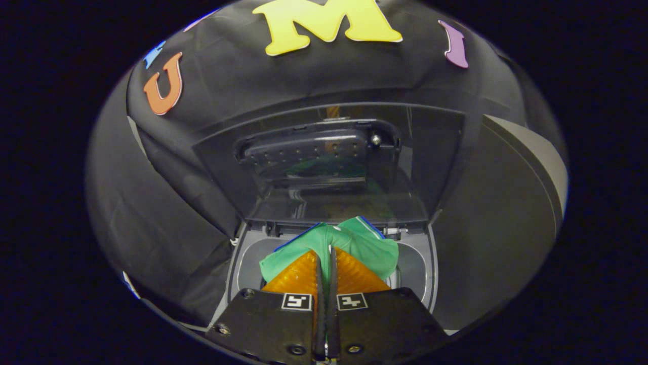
pixel 388,73 → the lid at 328,152 length (inches) = 15
pixel 202,188 → the washing machine at 420,263 length (inches) = 38
pixel 350,135 → pixel 219,267 length (inches) = 53
pixel 394,145 → pixel 225,185 length (inches) = 10
the lid at 328,152 or the washing machine at 420,263 in front = lid
farther item, pixel 225,185 vs pixel 202,188 = pixel 202,188
pixel 219,267 distance from viewpoint (inches) = 34
